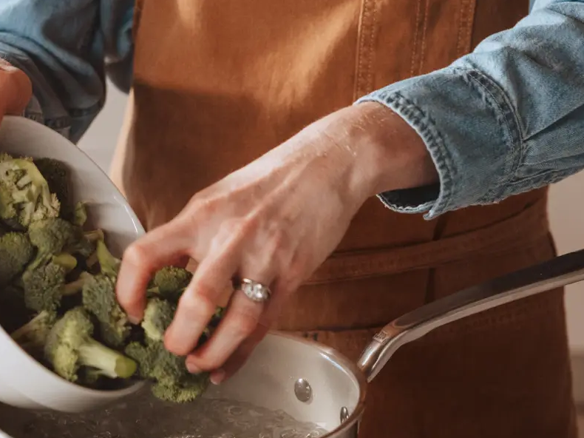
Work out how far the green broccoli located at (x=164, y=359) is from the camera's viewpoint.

Around 107.6 centimeters

